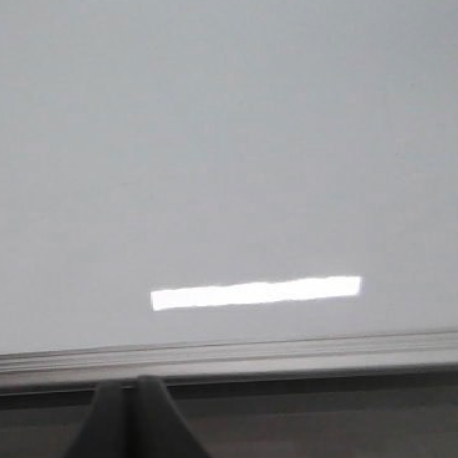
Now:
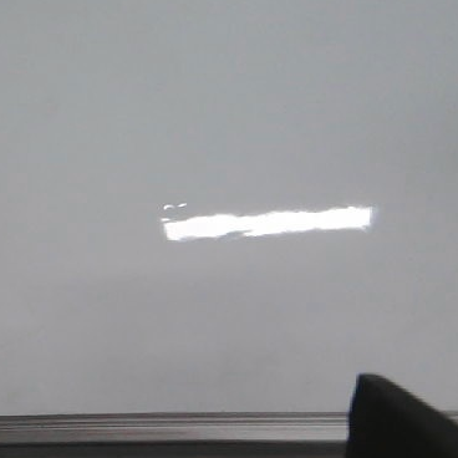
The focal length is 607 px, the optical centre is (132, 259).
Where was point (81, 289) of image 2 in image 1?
[17, 207]
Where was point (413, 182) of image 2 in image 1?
[391, 69]
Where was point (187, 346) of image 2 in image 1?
[140, 268]
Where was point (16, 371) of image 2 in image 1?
out of view
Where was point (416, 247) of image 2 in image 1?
[399, 140]
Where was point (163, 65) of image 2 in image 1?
out of view
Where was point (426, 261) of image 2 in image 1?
[412, 156]
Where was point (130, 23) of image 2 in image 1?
out of view
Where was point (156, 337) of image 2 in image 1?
[104, 259]
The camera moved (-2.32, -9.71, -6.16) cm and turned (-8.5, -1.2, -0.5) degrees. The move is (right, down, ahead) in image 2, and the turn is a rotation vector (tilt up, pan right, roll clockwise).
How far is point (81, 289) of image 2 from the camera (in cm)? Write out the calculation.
In image 1: (17, 207)
Lens distortion: small
Without the rotation = (17, 207) rotated by (8.5, 1.2, 0.5) degrees = (28, 114)
Shift in y = 114 − 289 = -175 px
Pixels from centre = 114 − 259 = -145 px
Depth = (focal length × move down − pixels from centre × move ahead) ÷ shift = (607 × (-9.71) − (-145) × (-6.16)) ÷ (-175) = (-5893.97 − 893.2) ÷ (-175) = -6787.17 ÷ (-175) = 38.8 cm
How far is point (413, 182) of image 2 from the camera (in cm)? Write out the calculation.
In image 1: (391, 69)
Lens distortion: small
Without the rotation = (391, 69) rotated by (8.5, 1.2, 0.5) degrees = (425, -35)
Shift in y = -35 − 182 = -217 px
Pixels from centre = -35 − 259 = -294 px
Depth = (focal length × move down − pixels from centre × move ahead) ÷ shift = (607 × (-9.71) − (-294) × (-6.16)) ÷ (-217) = (-5893.97 − 1811.04) ÷ (-217) = -7705.01 ÷ (-217) = 35.5 cm
